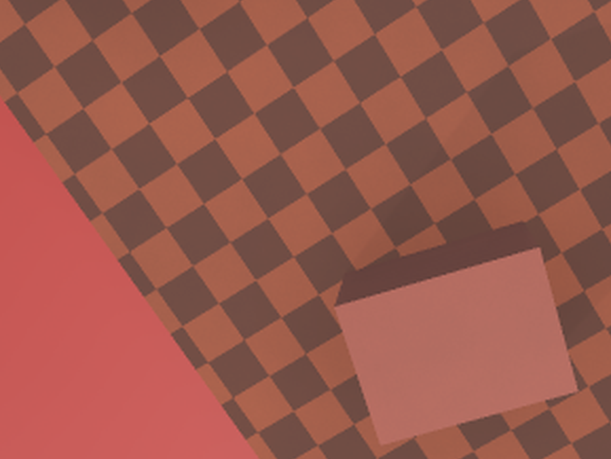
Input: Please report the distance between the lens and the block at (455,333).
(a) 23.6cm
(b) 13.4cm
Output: a
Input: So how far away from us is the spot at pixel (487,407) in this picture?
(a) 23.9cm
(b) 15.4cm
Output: a
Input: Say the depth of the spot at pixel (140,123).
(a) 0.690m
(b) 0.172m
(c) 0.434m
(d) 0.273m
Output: d
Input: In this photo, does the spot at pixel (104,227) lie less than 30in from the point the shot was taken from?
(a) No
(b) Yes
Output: b
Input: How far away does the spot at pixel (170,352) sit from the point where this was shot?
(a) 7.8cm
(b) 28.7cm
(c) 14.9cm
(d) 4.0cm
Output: b
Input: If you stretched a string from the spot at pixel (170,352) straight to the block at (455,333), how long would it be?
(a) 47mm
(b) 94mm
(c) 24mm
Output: b
